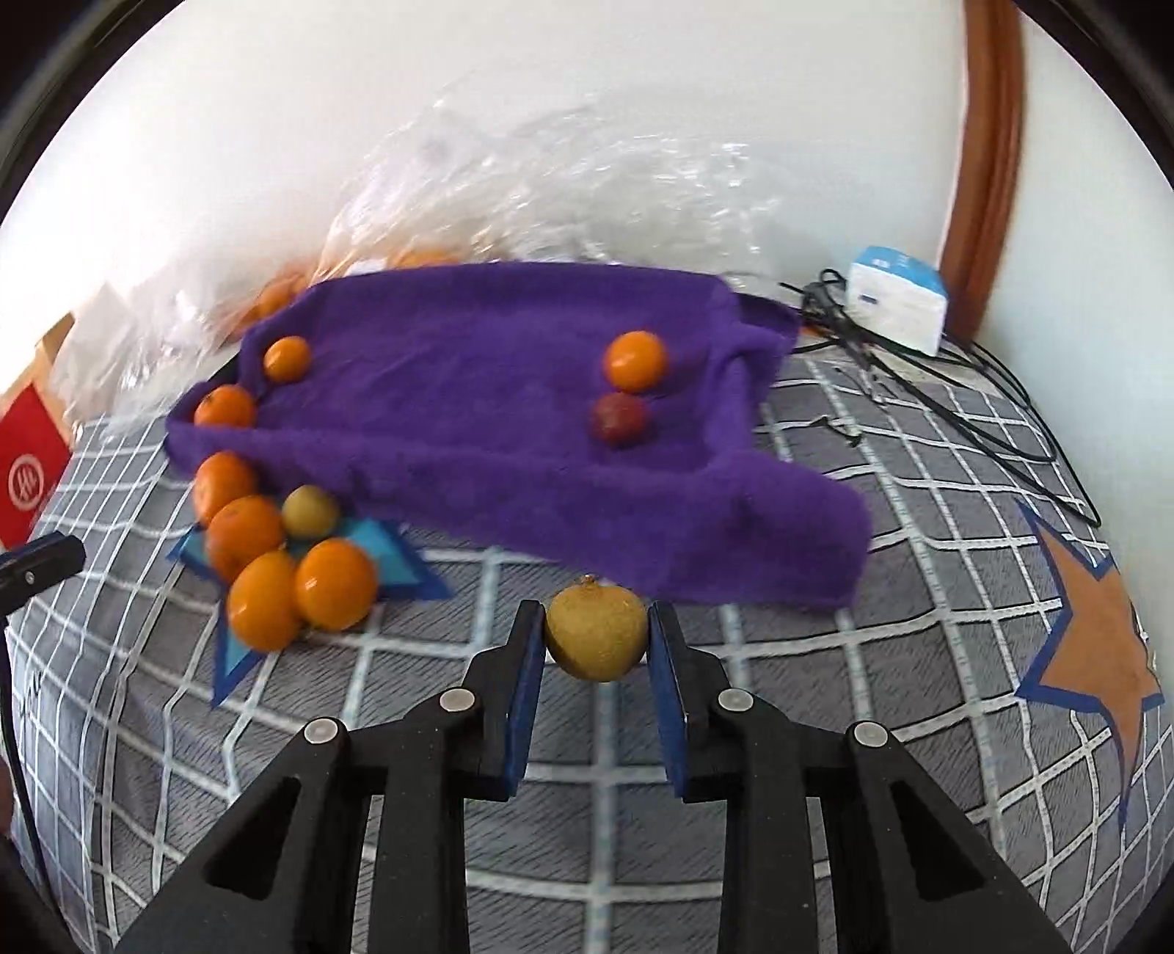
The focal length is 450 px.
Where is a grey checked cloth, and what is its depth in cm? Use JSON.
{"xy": [593, 862], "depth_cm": 9.5}
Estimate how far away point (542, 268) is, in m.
0.286
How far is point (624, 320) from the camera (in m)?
0.281
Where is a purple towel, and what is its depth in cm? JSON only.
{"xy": [442, 405], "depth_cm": 22.3}
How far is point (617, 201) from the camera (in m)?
0.323
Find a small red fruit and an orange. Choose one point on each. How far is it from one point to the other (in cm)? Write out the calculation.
Small red fruit: at (617, 415), depth ≈ 19.1 cm
Orange: at (336, 588), depth ≈ 13.3 cm
Difference in the image plane ≈ 11.7 cm
Depth difference = 19.1 − 13.3 = 5.8 cm
Distance = √(difference in the image plane² + depth difference²) = √(11.7² + 5.8²) = 13.1 cm
